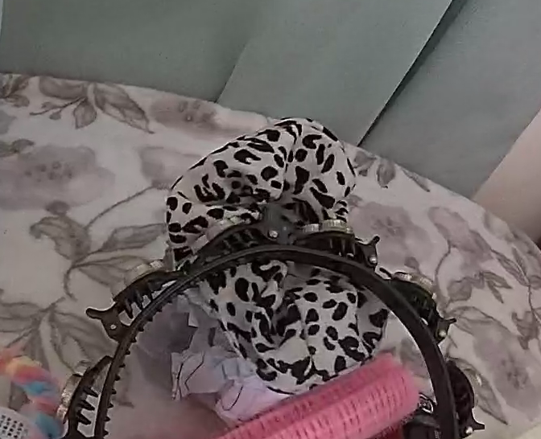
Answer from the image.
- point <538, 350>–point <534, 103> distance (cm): 18
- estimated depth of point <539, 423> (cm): 25
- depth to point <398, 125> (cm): 34
